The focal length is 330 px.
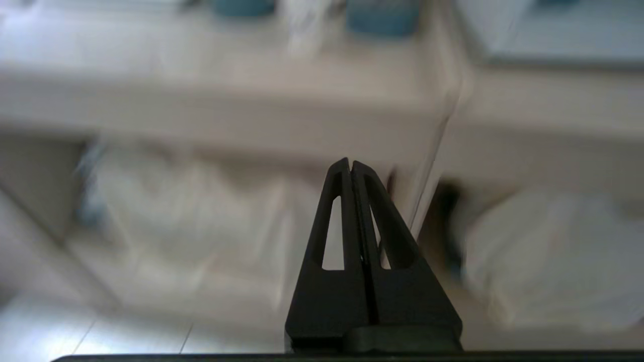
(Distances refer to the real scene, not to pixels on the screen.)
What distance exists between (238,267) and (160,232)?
21.4 centimetres

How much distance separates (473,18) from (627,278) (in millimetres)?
583

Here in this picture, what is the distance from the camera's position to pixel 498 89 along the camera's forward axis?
0.41 metres

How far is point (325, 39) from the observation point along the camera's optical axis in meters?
0.51

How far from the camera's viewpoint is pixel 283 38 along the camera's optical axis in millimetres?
508

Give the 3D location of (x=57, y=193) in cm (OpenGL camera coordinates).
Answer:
(-64.9, -2.4, -79.8)

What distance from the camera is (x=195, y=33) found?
0.52m

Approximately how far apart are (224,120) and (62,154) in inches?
24.32

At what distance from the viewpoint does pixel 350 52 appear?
478mm

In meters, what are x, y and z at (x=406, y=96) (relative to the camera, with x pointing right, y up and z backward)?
(0.099, 0.103, -0.389)

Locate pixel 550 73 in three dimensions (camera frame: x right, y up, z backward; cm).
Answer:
(30.9, 15.0, -44.2)

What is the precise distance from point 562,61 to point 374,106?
0.945 feet

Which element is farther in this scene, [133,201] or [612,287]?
[133,201]

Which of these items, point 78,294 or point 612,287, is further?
point 78,294

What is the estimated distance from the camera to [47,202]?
77.5 cm

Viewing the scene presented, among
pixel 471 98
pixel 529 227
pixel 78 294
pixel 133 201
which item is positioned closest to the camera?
pixel 471 98

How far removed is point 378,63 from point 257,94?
0.569ft

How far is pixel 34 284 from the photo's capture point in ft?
3.27

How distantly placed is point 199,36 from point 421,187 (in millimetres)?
410

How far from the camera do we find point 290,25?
452 mm

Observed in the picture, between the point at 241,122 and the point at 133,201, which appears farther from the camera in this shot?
the point at 133,201

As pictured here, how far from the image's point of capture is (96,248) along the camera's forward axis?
815 mm

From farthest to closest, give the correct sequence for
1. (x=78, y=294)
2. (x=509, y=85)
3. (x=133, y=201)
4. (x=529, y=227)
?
(x=78, y=294)
(x=133, y=201)
(x=529, y=227)
(x=509, y=85)
